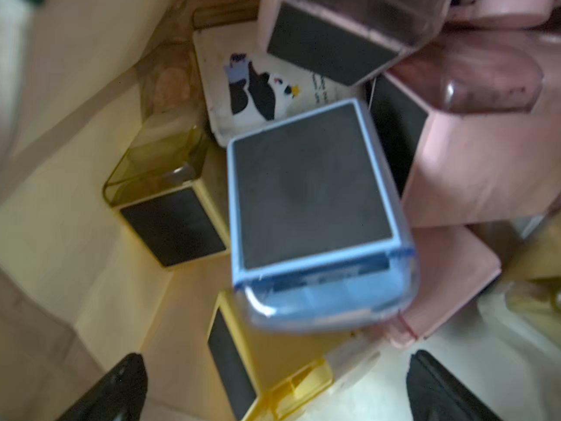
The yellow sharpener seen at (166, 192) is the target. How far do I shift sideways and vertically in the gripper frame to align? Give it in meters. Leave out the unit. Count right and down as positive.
-0.053, -0.031
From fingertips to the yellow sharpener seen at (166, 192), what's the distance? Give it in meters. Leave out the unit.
0.087
